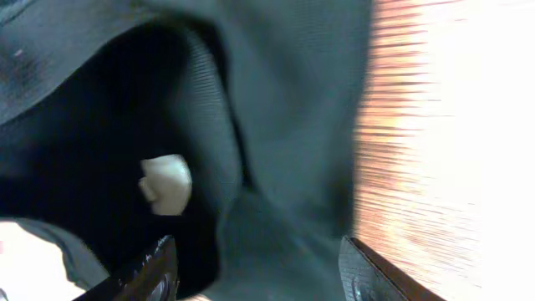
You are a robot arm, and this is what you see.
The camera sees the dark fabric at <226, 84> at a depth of 12.1 centimeters.
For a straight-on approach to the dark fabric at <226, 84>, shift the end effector 1.7 centimeters to the left and 4.7 centimeters up.
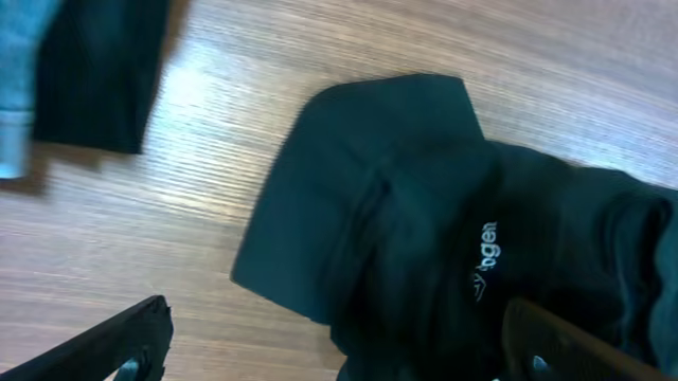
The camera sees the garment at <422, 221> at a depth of 21.1 centimeters.
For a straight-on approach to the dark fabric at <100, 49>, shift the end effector 11.2 centimeters to the left and 6.2 centimeters up.
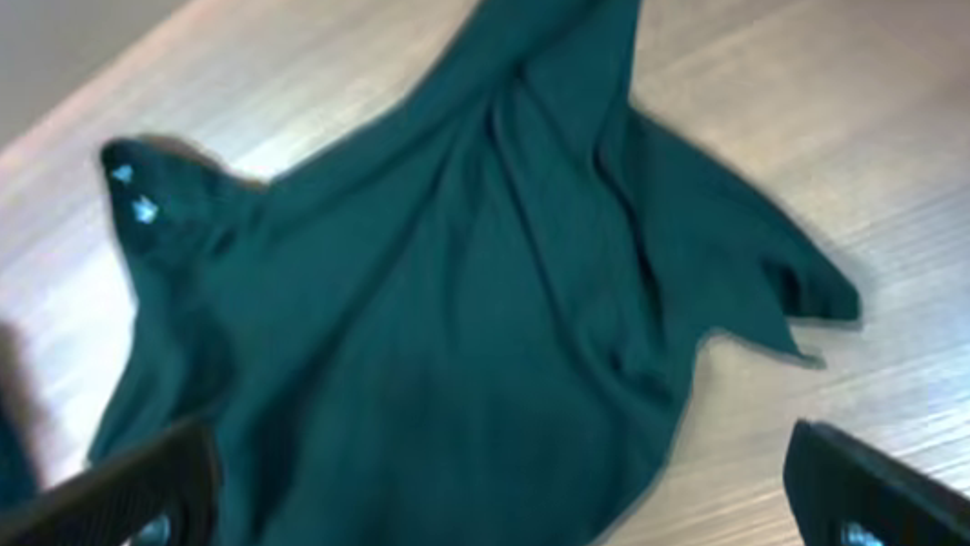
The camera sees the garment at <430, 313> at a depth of 41.5 centimeters.
